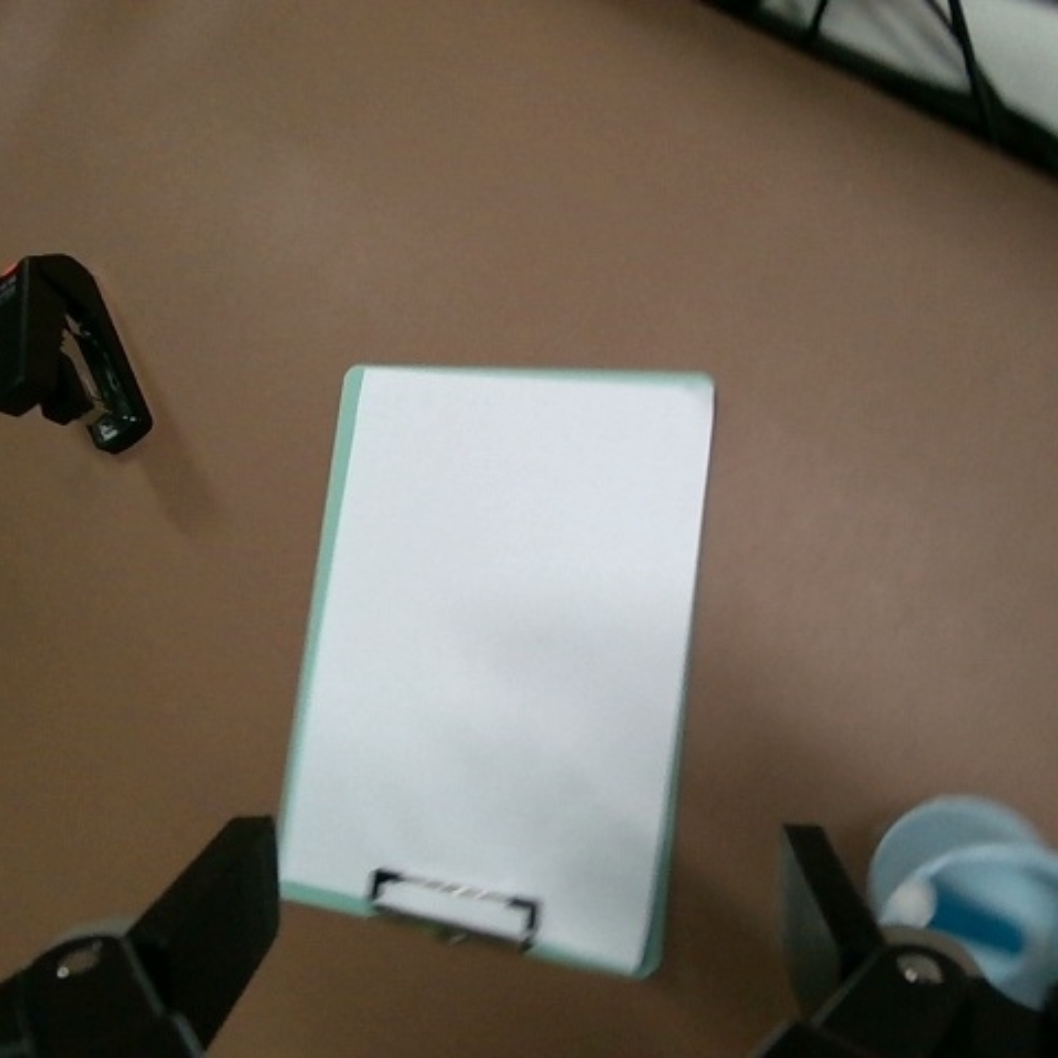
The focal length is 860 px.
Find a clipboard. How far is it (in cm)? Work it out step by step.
Pixel: (510, 664)
Edge pixels: (466, 928), (520, 371)
Size in pixels = sqrt((520 - 466)^2 + (928 - 371)^2) = 560 px
True size: about 30.0 cm
Depth = focal length * true size / size in pixels = 860 * 30.0 / 560 = 46.1 cm
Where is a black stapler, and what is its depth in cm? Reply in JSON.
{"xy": [69, 355], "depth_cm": 53.4}
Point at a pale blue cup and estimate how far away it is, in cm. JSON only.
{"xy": [1010, 904], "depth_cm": 36.1}
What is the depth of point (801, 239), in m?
0.449
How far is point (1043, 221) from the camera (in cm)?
41.8
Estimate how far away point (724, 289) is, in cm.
45.7
